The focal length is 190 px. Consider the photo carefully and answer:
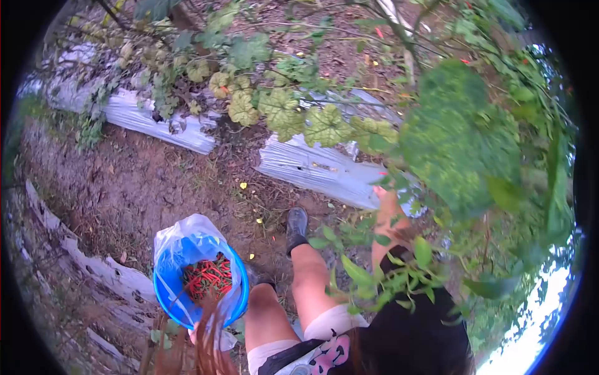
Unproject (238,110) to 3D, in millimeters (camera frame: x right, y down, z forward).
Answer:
(-144, -191, 428)

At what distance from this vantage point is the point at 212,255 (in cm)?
49.4

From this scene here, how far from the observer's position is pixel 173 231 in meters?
0.344

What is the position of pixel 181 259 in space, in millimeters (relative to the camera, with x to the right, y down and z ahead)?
(-308, 188, 418)

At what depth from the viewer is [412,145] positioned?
12.6cm

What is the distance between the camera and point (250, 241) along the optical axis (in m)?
0.991

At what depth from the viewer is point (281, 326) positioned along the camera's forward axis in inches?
19.41

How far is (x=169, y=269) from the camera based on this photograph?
38.3 centimetres

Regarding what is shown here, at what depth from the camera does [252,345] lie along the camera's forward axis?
425mm

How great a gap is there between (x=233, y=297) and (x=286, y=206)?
590mm

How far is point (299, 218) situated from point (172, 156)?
0.743m

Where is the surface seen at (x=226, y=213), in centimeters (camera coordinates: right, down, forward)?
(-36.4, 13.0, 94.7)

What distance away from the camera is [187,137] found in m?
0.760

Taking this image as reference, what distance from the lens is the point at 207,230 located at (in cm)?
42.4

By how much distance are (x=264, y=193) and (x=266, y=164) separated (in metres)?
0.145
